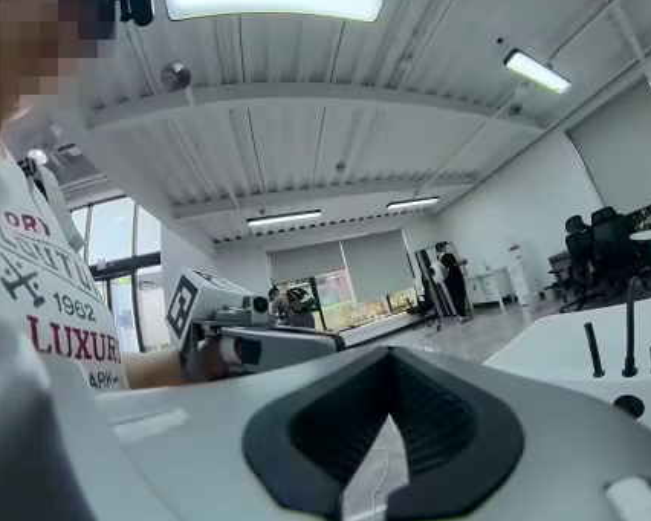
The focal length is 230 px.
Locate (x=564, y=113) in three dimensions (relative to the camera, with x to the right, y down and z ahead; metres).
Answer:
(3.267, -2.104, 1.695)

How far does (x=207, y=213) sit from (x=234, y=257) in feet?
5.825

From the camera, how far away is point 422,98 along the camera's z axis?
5.906 ft

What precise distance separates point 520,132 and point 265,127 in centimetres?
377.9

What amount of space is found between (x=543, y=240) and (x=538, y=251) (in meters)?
0.218

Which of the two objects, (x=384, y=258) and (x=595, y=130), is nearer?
(x=595, y=130)

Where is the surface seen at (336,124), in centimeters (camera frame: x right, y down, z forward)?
(6.1, -144.4, 223.2)

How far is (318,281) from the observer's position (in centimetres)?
499.2

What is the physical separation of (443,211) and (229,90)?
16.231 ft

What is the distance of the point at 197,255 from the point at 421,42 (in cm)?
491.6

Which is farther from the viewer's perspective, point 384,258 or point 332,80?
point 384,258

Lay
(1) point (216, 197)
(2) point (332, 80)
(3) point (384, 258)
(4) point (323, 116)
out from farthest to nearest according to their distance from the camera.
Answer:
(3) point (384, 258)
(1) point (216, 197)
(4) point (323, 116)
(2) point (332, 80)

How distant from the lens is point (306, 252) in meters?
5.007

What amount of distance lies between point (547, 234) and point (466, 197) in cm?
197.1

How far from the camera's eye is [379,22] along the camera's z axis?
112.5cm

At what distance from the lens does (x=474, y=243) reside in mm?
4256

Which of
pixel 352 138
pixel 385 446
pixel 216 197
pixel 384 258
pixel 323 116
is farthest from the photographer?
pixel 384 258

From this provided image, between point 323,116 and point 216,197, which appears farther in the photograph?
point 216,197

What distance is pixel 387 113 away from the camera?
83.56 inches

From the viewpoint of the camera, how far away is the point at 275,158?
8.743 ft

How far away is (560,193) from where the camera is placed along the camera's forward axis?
89.19 inches

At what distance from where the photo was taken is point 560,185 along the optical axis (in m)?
2.233

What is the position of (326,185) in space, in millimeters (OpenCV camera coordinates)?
(-18, -1173, 3551)
